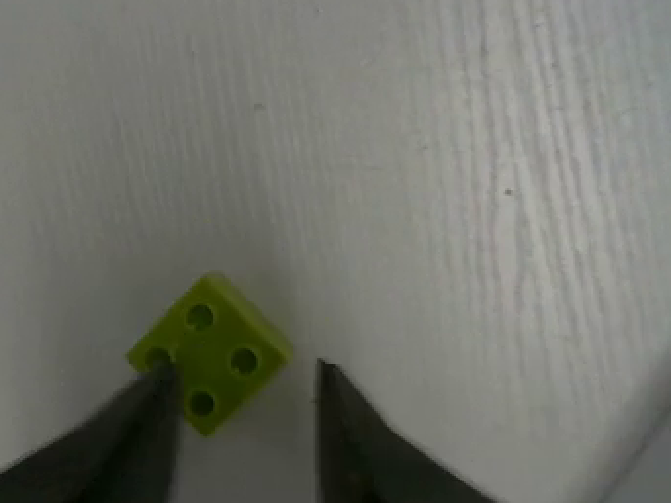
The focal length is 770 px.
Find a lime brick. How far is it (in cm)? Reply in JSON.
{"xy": [223, 345], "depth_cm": 20.2}
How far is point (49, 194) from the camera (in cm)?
22.4
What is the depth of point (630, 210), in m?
0.204
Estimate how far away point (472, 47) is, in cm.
20.5
